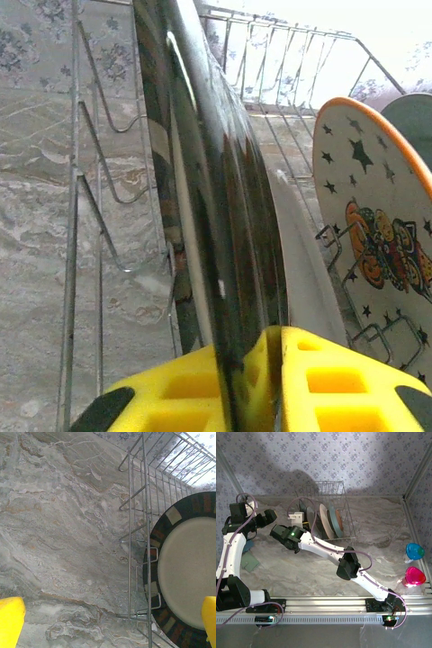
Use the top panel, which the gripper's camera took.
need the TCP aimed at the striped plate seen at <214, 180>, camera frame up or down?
Up
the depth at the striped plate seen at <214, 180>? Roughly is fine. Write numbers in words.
Two inches
